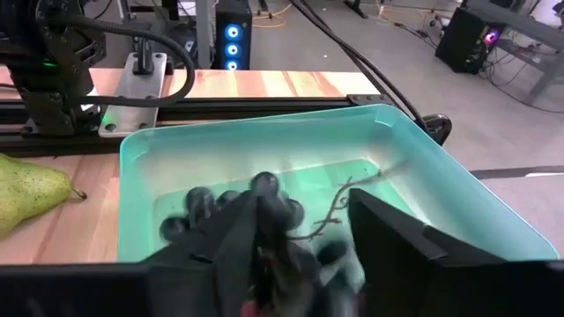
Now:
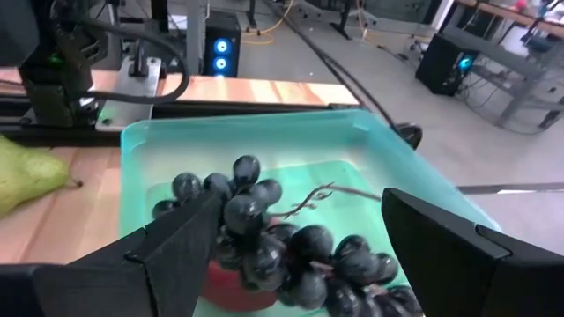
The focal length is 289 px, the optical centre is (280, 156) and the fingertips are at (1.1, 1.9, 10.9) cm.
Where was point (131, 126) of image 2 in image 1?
[133, 135]
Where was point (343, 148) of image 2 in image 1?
[364, 145]
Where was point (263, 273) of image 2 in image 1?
out of view
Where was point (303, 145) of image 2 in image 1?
[321, 145]
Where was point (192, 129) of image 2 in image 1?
[199, 134]
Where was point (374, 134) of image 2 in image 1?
[398, 129]
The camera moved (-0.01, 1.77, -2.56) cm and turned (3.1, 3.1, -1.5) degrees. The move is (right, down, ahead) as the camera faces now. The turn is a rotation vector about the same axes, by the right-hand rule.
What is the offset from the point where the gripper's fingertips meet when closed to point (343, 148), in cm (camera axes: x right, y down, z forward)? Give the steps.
In image 1: (364, 145)
Lens distortion: small
With the camera's turn undone = (364, 145) rotated by (-3.1, -3.1, 1.5) degrees = (347, 163)
Shift in y = 163 - 148 = 15 px
Pixels from centre = 163 - 156 = 7 px
Depth = (focal length · move down - pixels from centre · move ahead) / shift = (289 · 1.77 - 7 · (-2.56)) / 15 = (511.53 - (-17.92)) / 15 = 529.45 / 15 = 35.3 cm
Right of the camera = (x - centre x) · depth / focal length = (343 - 280) · 35.3 / 289 = 7.7 cm
Down from the camera = (y - centre y) · depth / focal length = (148 - 156) · 35.3 / 289 = -1.0 cm
From the fingertips = (right, down, depth) - fingertips = (7.7, -1.0, 35.3) - (1.1, 1.9, 10.9) = (6.6, -2.9, 24.4) cm
Between the fingers? no
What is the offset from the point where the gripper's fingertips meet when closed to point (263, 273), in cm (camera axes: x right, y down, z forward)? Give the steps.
In image 1: out of view, so can't triangulate
Estimated depth ≈ 12.7 cm
Right of the camera = (x - centre x) · depth / focal length = (263 - 280) · 12.7 / 289 = -0.7 cm
Down from the camera = (y - centre y) · depth / focal length = (273 - 156) · 12.7 / 289 = 5.1 cm
From the fingertips = (right, down, depth) - fingertips = (-0.7, 5.1, 12.7) - (1.1, 1.9, 10.9) = (-1.8, 3.2, 1.8) cm
Between the fingers? no
